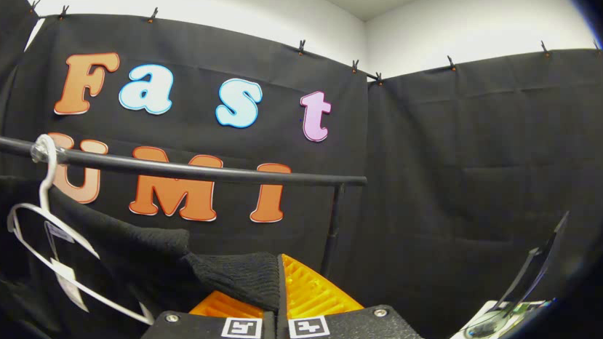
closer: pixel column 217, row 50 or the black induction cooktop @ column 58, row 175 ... Not in view.
rail position in the image ... column 153, row 166
